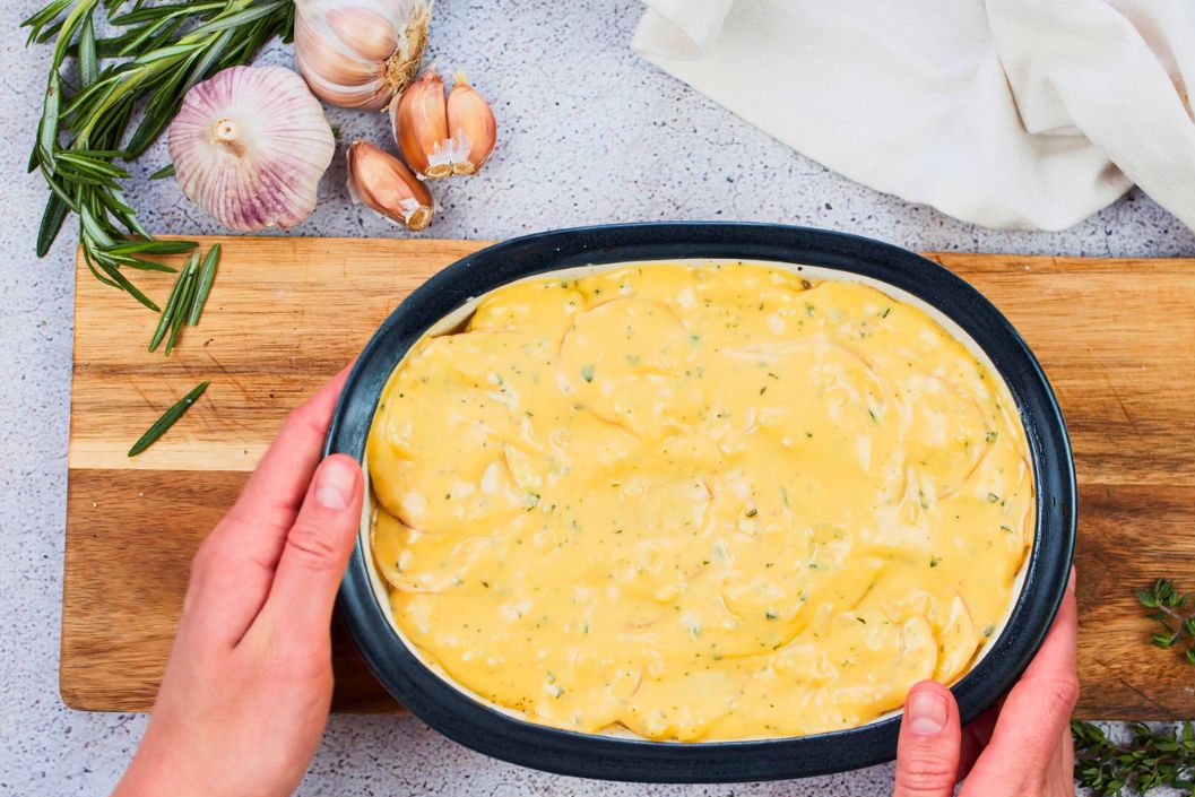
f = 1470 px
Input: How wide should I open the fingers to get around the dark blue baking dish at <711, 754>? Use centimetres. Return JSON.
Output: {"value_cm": 24.8}
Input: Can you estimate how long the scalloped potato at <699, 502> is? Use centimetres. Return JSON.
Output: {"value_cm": 22.6}
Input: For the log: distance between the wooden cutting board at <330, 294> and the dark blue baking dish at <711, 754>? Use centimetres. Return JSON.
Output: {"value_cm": 22.6}
